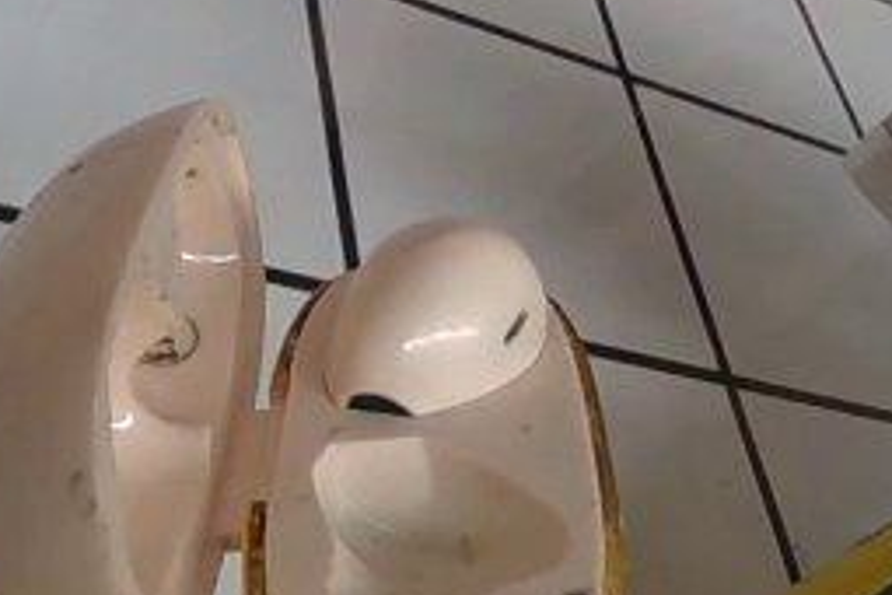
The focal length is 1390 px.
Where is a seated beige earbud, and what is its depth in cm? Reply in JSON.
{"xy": [446, 313], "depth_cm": 9.5}
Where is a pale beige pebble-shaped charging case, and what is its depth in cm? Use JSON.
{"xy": [432, 554], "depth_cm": 8.6}
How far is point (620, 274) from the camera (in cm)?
32.7
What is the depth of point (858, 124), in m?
0.443
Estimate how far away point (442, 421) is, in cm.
9.2
